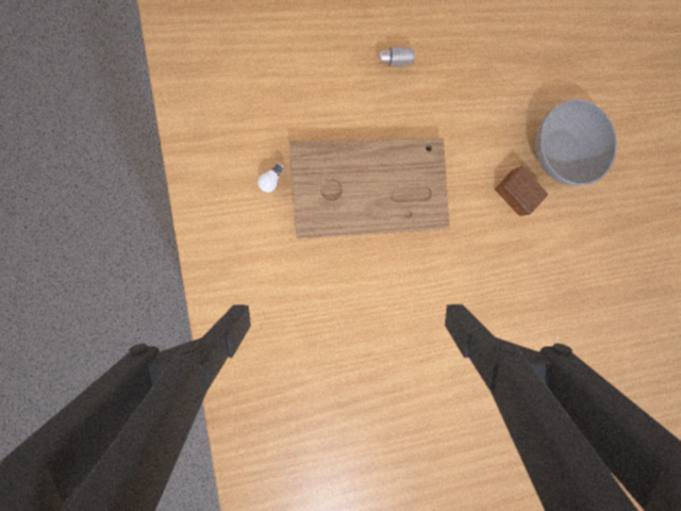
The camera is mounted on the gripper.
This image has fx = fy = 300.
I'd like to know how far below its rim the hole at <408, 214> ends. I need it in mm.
4
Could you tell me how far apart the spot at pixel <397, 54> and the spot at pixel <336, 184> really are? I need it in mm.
171
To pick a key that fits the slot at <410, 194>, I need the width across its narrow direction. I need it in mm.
18
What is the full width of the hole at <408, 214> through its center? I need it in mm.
10
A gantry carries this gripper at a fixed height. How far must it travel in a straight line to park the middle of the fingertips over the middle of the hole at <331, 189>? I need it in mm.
104
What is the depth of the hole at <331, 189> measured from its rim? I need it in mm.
6
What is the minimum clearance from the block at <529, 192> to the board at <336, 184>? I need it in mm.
73
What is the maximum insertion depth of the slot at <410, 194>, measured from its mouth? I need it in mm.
4
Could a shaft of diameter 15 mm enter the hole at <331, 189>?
Yep.
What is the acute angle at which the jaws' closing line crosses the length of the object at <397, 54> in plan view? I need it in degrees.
5
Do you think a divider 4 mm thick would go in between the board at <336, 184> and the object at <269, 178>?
Yep.
